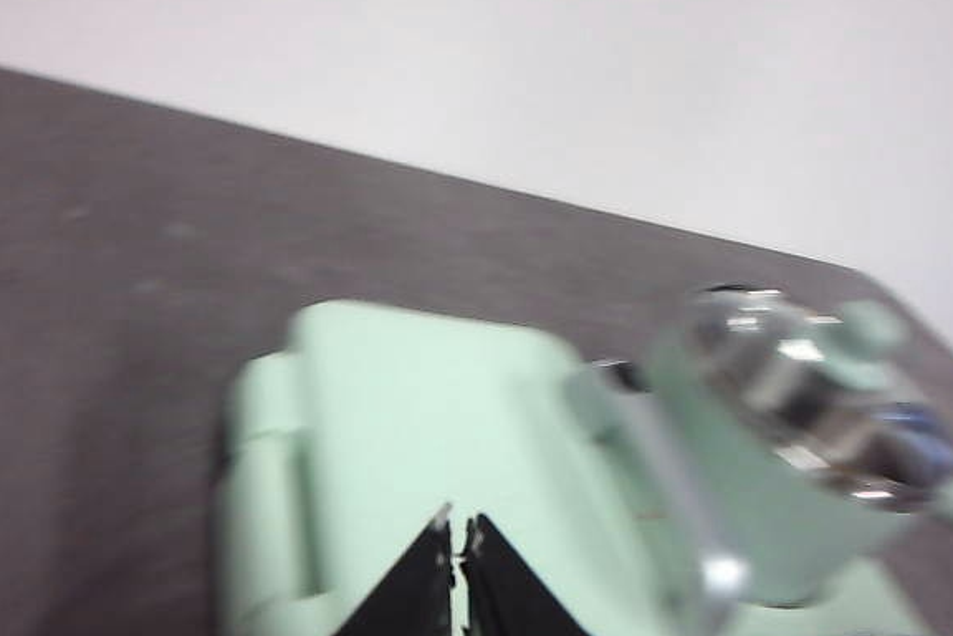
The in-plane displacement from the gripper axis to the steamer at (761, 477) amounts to 14 centimetres to the right and 10 centimetres down.
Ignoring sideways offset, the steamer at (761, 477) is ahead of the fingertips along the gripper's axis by 20 centimetres.
